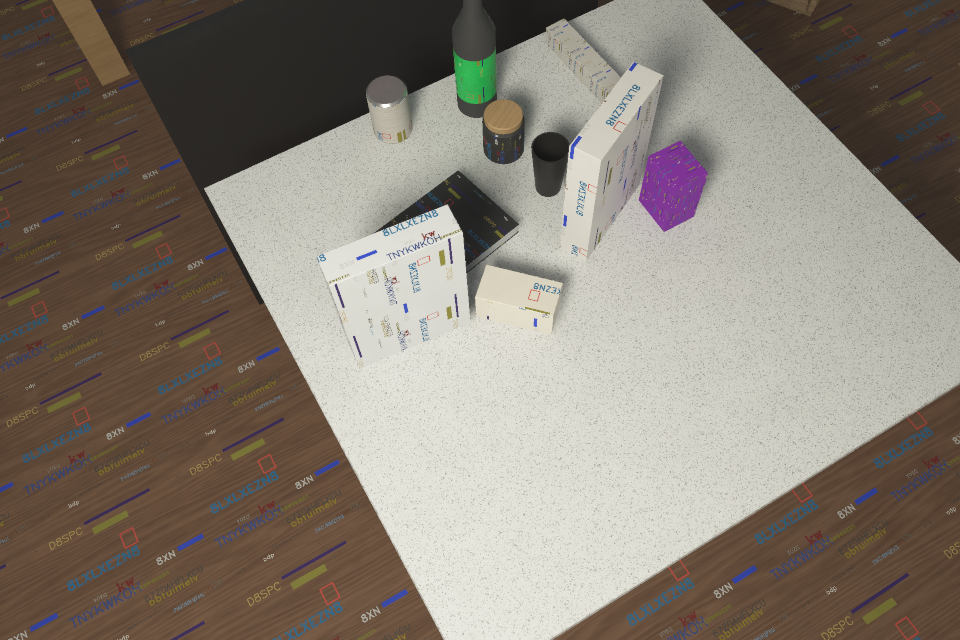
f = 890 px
depth reading for the can at 389,109 (m): 1.57
viewer distance to the box at 518,299 (m): 1.42
point 7,111 camera range (m): 2.85
point 502,292 z distance from camera (m): 1.43
sensor-to-point 609,140 distance (m): 1.30
farther from lens, point 234,237 or point 410,85: point 410,85
extra depth of point 659,135 over point 853,417 (m): 0.26
